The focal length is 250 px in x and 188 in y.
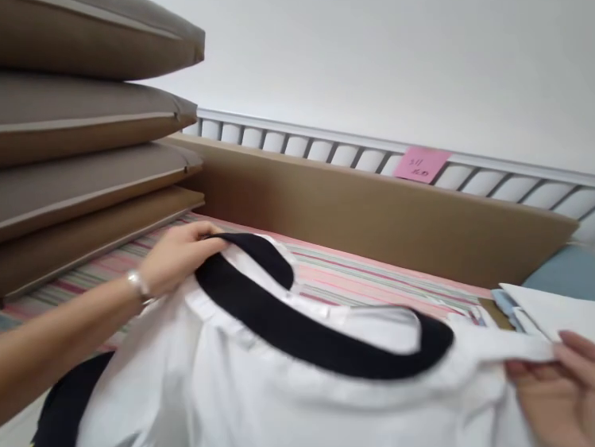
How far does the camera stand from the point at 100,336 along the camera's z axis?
0.598ft

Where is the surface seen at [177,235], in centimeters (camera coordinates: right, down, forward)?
(-12.0, 1.6, 23.5)

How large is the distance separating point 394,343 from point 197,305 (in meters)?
0.181

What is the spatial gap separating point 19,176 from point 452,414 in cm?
78.5

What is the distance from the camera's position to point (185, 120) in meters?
0.676

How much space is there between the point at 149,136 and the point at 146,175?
131 mm

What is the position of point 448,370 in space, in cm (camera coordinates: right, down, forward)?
(11.6, 15.3, 20.6)

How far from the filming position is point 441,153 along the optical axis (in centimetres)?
94.8

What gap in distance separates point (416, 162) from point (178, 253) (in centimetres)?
97.1

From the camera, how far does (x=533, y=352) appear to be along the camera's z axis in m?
0.227

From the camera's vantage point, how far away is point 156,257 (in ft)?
0.700

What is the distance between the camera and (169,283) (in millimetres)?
216

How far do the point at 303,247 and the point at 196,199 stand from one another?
0.461m

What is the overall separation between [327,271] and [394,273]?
0.261 meters

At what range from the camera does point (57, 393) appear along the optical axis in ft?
1.031

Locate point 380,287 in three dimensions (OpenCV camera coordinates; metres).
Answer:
(0.234, 0.250, 0.749)

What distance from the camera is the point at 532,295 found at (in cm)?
56.4

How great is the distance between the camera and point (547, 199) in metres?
1.004
